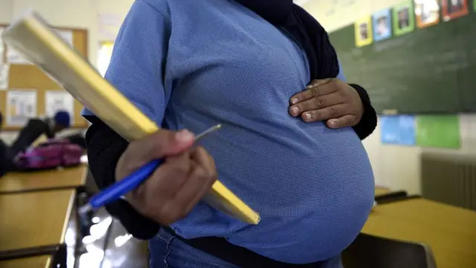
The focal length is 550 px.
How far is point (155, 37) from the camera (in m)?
0.800
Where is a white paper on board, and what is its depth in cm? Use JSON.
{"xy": [21, 106], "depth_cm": 431.6}
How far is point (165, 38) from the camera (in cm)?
82.2
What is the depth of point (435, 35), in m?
2.590
